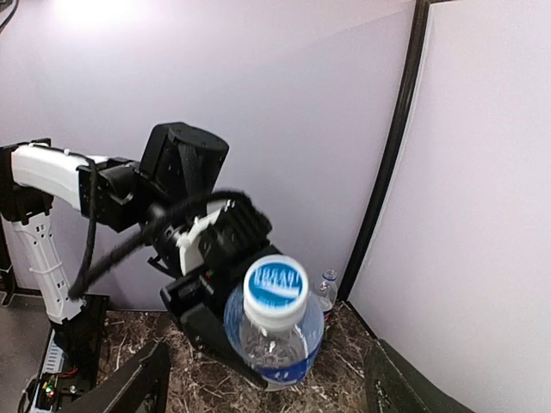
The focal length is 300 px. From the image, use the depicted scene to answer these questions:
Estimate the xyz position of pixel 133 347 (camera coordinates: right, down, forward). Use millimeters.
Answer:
(-303, 316, 567)

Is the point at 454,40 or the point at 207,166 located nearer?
the point at 207,166

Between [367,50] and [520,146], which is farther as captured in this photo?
[367,50]

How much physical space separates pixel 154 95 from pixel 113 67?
110mm

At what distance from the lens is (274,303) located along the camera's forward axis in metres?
0.127

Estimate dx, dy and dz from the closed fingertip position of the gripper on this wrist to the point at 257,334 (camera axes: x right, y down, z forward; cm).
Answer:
(-0.6, 1.8, 5.8)

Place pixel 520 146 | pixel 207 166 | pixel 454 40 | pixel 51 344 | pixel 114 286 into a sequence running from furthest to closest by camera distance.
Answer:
pixel 114 286, pixel 454 40, pixel 51 344, pixel 520 146, pixel 207 166

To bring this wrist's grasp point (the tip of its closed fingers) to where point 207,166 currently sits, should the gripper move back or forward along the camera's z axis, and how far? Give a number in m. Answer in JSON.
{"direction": "forward", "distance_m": 0.147}

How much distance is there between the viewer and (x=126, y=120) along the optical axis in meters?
0.553

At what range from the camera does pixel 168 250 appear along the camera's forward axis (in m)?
0.238

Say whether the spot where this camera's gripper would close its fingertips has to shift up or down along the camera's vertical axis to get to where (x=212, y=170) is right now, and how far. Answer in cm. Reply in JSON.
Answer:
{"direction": "up", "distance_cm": 8.3}

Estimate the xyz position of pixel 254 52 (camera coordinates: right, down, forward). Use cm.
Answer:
(-2.8, -33.1, 57.4)

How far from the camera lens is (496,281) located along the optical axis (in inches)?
17.87

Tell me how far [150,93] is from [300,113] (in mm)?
339

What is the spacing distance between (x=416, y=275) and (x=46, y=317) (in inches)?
36.82

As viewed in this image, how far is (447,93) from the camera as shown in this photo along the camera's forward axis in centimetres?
58.7

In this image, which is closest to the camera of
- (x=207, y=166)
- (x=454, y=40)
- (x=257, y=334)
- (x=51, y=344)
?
(x=257, y=334)

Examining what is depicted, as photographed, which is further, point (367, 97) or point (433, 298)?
point (367, 97)

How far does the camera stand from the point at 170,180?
24.5 centimetres

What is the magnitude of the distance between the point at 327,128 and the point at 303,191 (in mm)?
170

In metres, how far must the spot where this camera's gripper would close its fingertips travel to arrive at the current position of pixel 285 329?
0.044

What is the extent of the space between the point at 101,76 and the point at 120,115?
0.096 m

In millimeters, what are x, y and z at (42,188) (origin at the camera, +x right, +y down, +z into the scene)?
(-288, -24, 302)

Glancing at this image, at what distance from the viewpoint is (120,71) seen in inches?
20.01

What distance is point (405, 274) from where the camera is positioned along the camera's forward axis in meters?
0.701

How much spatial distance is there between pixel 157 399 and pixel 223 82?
0.604m

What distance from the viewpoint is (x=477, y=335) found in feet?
1.549
